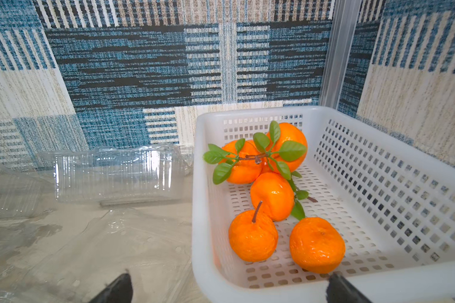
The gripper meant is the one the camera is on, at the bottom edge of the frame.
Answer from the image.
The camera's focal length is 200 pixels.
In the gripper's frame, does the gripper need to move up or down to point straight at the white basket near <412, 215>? The gripper should go down.
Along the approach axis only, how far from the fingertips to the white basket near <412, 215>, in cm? Roughly 12.4 centimeters ahead of the tips.
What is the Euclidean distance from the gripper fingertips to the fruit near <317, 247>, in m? The gap is 0.145 meters.
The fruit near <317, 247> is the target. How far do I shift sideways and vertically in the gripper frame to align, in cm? Go 8.9 centimeters right and 6.8 centimeters down.
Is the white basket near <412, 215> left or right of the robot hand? Easy: right.
